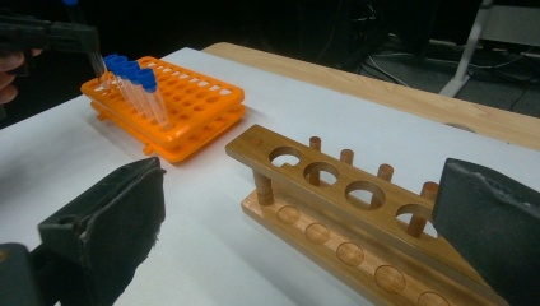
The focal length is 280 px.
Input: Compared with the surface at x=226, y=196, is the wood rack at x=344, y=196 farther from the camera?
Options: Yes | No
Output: No
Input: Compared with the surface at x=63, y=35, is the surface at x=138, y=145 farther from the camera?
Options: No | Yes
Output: Yes
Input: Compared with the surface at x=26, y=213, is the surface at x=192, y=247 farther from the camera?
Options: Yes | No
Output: No
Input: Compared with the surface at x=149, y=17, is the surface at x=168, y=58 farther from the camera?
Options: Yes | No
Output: No
